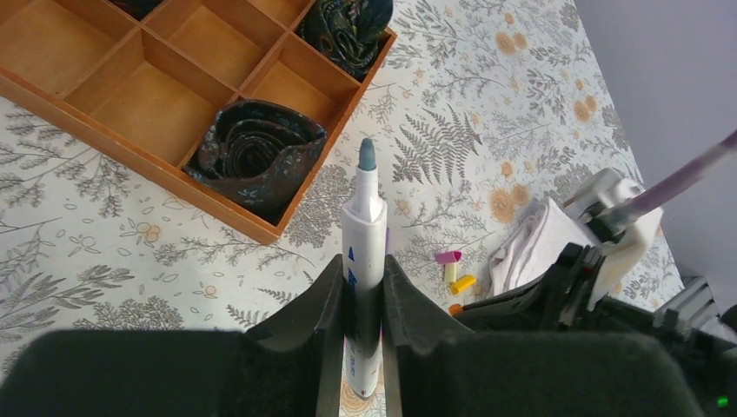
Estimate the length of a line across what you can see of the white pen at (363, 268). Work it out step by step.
True size ≈ 1.2 cm
Edges: (343, 268), (383, 268)
Size in pixels = 383 - 343 = 40 px
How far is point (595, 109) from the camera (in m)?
0.644
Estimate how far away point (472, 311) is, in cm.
31.8
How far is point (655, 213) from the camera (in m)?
0.213
